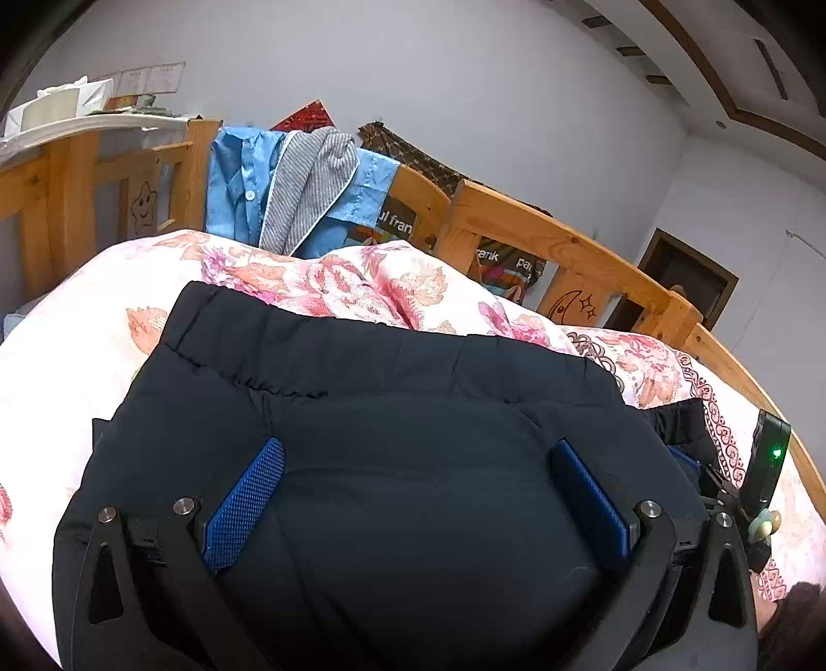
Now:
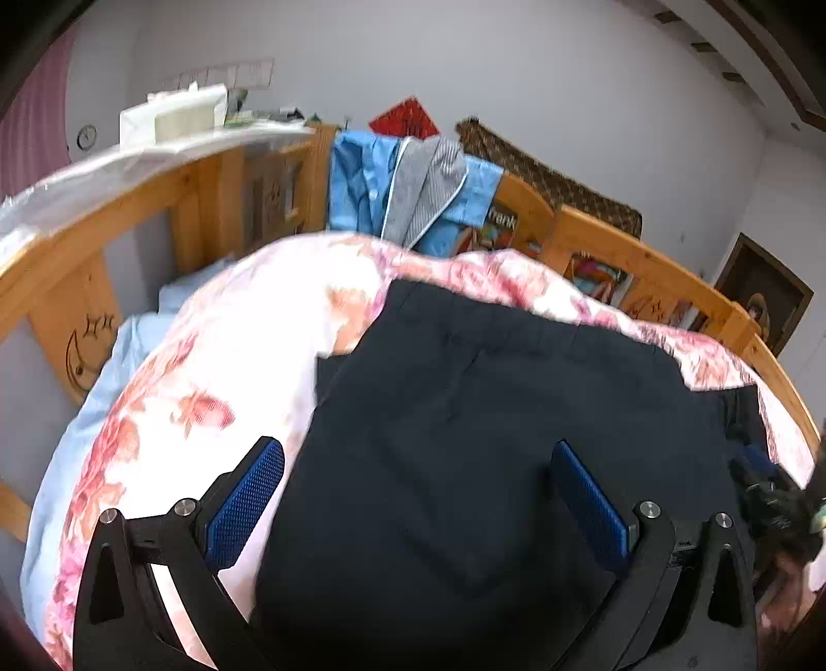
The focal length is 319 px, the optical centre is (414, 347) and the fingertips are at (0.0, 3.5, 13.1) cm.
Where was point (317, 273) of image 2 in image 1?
[124, 289]
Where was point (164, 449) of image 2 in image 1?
out of view
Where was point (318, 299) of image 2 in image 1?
[111, 326]
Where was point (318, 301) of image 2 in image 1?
[110, 329]
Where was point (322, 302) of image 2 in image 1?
[116, 330]
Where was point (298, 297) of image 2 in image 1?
[88, 324]
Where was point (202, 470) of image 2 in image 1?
out of view
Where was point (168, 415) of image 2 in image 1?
out of view
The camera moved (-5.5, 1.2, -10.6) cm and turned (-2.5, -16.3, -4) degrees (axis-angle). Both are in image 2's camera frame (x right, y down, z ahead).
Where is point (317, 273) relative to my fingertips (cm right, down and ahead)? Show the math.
Match in image 1: (124, 289)
Lens distortion: too large to triangulate
Depth ≈ 29.7 cm
Right of the camera ≈ -9.5 cm
Down from the camera ≈ -7.3 cm
Offset = (right, down, depth) - fingertips = (-9.5, -7.3, 29.7) - (0.0, 3.5, 13.1) = (-9.5, -10.8, 16.6) cm
Between the fingers? no
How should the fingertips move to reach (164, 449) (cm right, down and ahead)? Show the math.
Match in image 1: out of view, so can't triangulate
Depth ≈ 14.6 cm
Right of the camera ≈ -15.6 cm
Down from the camera ≈ 6.4 cm
Offset = (right, down, depth) - fingertips = (-15.6, 6.4, 14.6) - (0.0, 3.5, 13.1) = (-15.6, 2.9, 1.5) cm
Between the fingers? no
